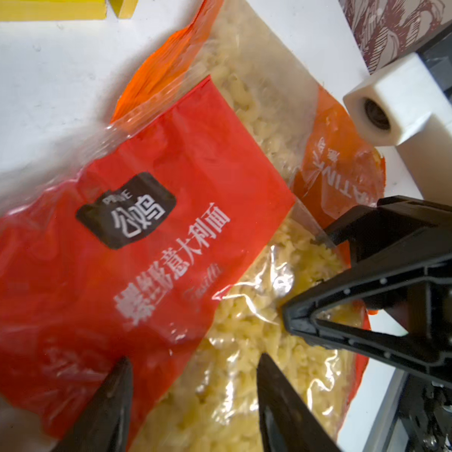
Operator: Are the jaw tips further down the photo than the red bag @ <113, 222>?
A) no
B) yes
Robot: B
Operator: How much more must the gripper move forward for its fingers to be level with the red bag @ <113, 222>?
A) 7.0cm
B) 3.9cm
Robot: B
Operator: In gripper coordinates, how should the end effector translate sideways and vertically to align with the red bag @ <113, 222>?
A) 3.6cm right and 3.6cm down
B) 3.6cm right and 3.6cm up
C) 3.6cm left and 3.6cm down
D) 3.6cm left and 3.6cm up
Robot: D
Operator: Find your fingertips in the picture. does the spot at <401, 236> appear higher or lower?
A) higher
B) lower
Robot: A
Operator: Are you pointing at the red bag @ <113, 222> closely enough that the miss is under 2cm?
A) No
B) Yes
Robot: A
